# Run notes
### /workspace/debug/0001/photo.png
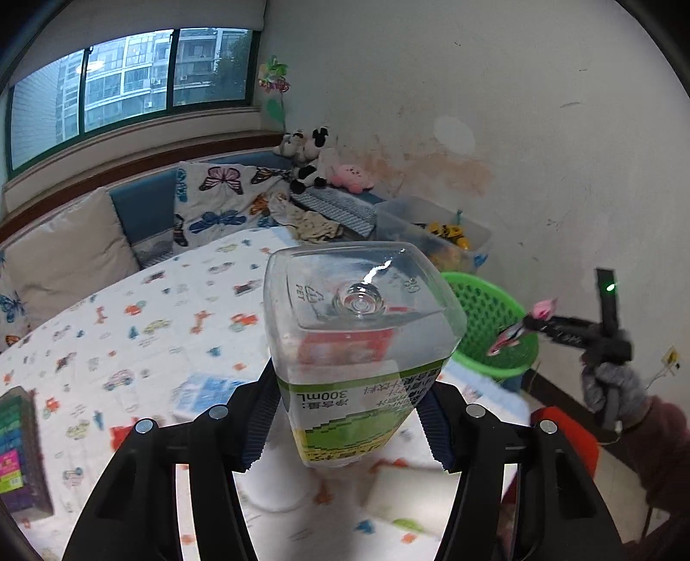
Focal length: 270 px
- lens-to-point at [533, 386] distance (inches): 40.1
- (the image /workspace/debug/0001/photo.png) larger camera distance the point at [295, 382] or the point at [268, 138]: point at [268, 138]
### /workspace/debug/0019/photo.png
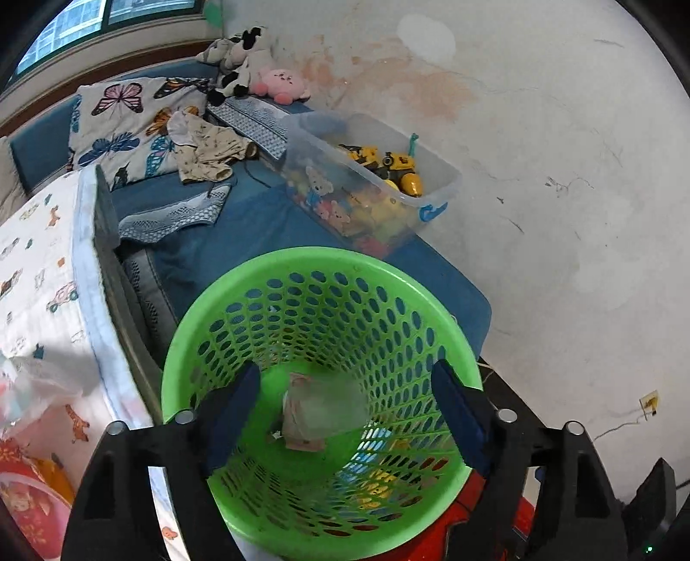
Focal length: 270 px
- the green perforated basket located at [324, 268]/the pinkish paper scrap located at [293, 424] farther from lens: pinkish paper scrap
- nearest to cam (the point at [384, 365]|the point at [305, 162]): point at [384, 365]
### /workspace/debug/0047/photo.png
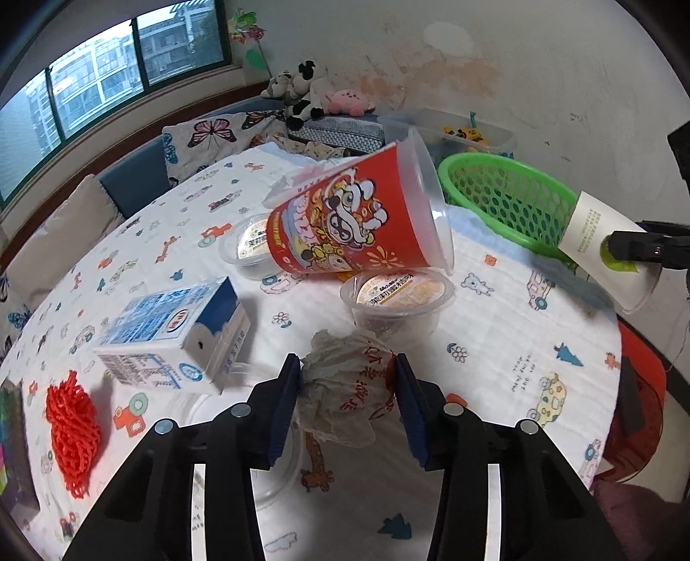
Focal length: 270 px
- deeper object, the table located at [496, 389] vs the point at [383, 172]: table located at [496, 389]
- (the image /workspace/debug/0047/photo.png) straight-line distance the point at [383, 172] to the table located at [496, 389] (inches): 5.7
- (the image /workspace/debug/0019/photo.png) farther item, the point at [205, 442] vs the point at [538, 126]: point at [538, 126]
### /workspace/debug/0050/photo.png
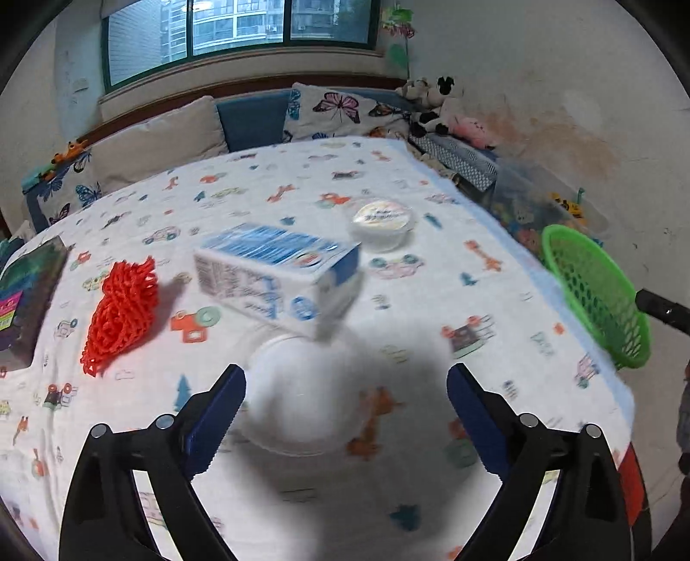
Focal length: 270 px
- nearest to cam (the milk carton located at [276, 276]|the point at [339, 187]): milk carton located at [276, 276]
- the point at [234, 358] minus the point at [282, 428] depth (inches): 1.1
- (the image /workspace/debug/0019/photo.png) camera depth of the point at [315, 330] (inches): 13.5
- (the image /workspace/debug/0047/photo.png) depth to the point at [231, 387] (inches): 6.3
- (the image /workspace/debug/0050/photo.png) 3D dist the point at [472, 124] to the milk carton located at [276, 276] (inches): 49.1
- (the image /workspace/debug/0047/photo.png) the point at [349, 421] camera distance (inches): 4.0
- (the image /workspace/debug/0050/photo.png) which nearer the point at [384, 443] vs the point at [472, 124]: point at [384, 443]
